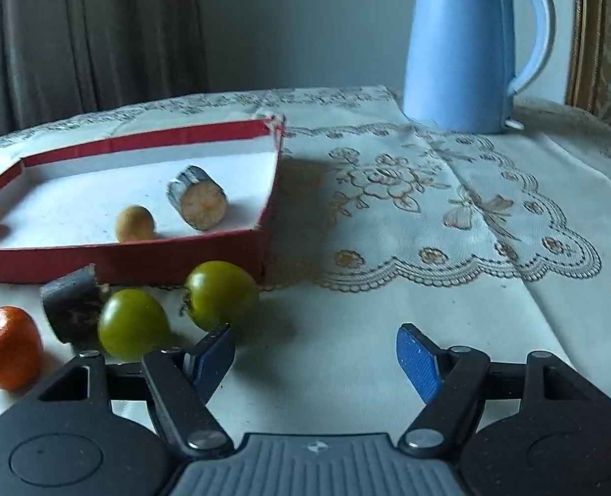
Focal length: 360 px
Between point (162, 276) and point (378, 411), the one that lies farther from the camera is point (162, 276).
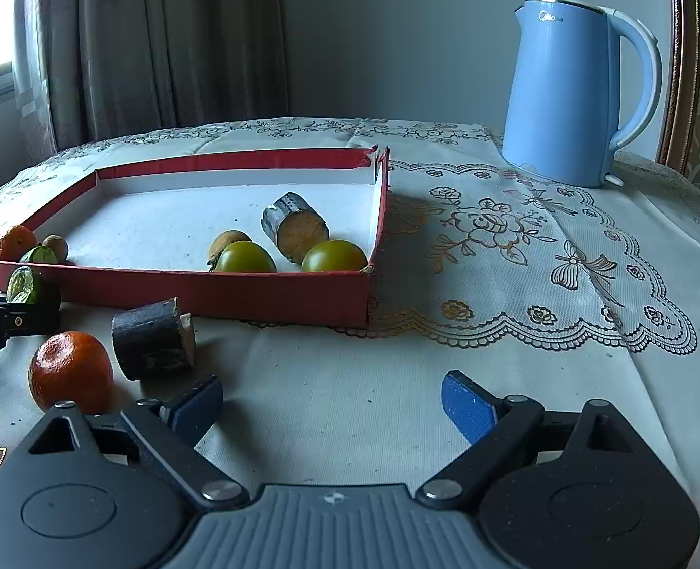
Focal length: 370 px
Between point (602, 86) and point (449, 403), the one that lies farther from the camera is point (602, 86).
